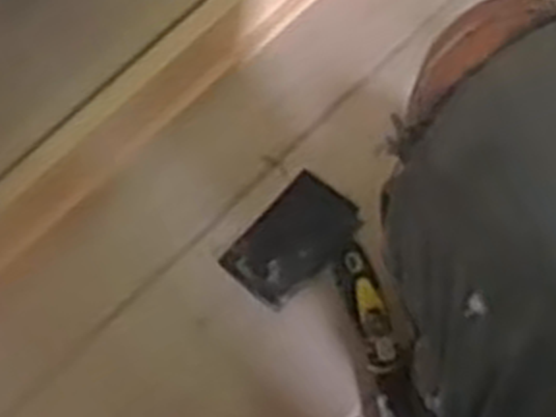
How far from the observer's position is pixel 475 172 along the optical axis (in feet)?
1.729

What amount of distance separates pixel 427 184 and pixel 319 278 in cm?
44.6

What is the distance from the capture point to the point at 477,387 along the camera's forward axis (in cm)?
56.6

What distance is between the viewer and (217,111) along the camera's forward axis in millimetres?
1035

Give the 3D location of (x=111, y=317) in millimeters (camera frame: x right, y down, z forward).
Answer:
(-139, 91, 982)

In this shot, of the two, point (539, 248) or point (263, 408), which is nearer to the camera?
point (539, 248)

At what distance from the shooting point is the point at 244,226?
1.016m

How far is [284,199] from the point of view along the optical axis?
1.024 meters

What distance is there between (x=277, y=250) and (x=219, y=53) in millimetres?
183

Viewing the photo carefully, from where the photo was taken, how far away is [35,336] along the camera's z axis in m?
0.976

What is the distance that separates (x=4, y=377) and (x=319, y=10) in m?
0.416

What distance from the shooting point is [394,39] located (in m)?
1.042

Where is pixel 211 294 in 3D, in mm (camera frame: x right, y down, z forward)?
(-56, 72, 990)

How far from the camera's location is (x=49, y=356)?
974 millimetres

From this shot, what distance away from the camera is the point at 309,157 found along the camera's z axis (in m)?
1.031

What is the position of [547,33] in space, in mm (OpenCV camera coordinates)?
(123, -80, 547)

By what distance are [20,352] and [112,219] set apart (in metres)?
0.134

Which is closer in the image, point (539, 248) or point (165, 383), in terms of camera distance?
point (539, 248)

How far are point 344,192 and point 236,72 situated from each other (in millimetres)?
143

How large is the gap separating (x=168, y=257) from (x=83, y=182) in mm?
97
